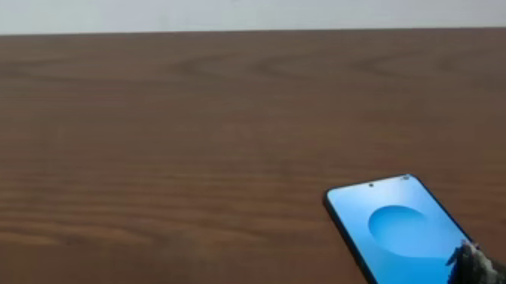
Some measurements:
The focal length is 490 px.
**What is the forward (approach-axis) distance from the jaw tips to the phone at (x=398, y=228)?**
About 17.8 centimetres, forward only.

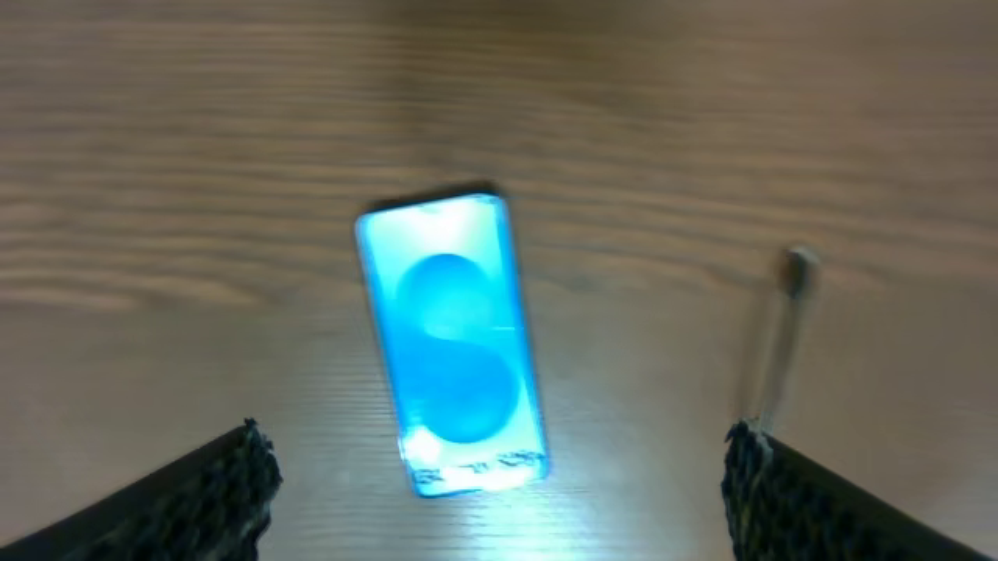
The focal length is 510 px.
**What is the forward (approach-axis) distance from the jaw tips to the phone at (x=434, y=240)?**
About 17.0 centimetres, forward only.

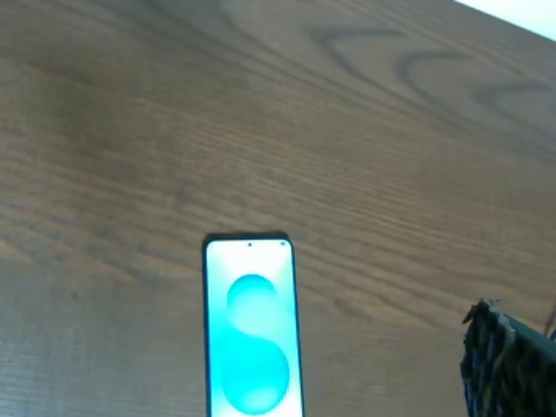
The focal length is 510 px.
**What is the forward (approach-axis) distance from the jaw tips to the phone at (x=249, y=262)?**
About 25.0 centimetres, forward only.

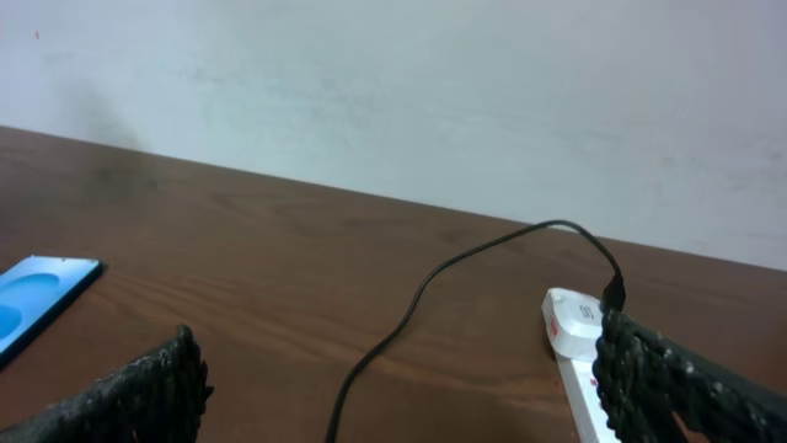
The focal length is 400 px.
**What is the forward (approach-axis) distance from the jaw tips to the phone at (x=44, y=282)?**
About 23.2 centimetres, forward only.

